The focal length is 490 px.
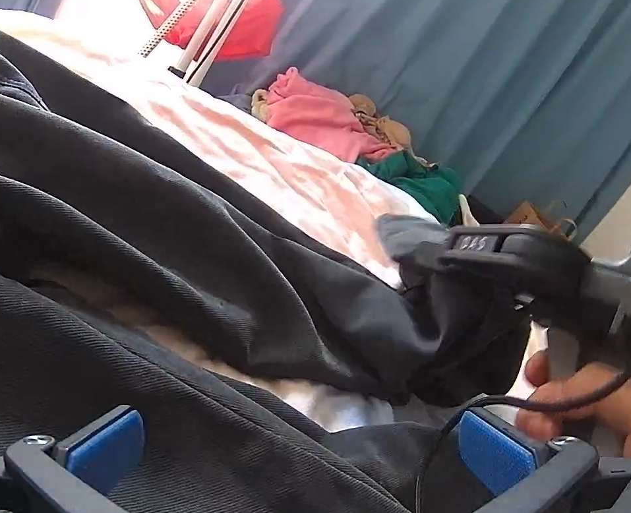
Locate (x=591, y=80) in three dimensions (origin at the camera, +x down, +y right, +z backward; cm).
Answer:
(-76.7, 116.5, -179.6)

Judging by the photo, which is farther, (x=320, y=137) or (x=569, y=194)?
(x=569, y=194)

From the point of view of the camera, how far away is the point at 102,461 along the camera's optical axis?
0.347 ft

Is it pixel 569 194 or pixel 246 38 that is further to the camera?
pixel 569 194

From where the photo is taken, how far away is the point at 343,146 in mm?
1471

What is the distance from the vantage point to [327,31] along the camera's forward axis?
5.313 ft

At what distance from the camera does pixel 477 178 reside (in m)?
1.91

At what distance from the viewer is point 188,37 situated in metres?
1.18

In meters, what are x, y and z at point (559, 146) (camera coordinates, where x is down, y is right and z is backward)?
(-0.487, 1.035, -1.918)

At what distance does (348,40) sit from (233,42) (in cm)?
52.4

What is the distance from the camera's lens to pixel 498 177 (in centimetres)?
195.0

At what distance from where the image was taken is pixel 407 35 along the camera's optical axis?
1.67 m

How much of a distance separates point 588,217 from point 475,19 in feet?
3.50

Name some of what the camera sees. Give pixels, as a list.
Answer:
- black garment [47,203]

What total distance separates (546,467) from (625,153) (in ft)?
7.89

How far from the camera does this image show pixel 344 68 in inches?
67.48

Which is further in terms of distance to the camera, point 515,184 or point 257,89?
point 515,184

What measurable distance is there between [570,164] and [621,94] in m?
0.42
